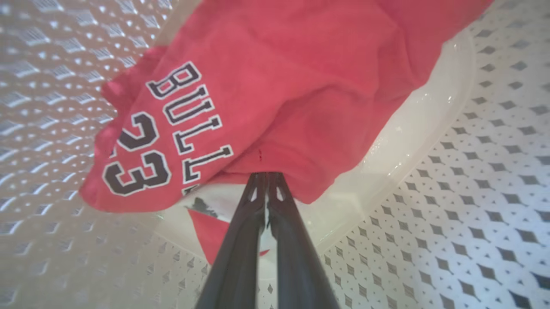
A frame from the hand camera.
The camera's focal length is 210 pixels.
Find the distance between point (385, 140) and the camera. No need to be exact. 0.16m or so.
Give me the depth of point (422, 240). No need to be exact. The depth is 0.13m.
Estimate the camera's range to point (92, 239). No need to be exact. About 0.14m.
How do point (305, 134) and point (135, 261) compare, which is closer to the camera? Point (305, 134), by the look of it.
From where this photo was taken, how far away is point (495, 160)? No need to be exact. Depth: 0.12m.
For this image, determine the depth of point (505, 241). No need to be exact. 0.10m, roughly.
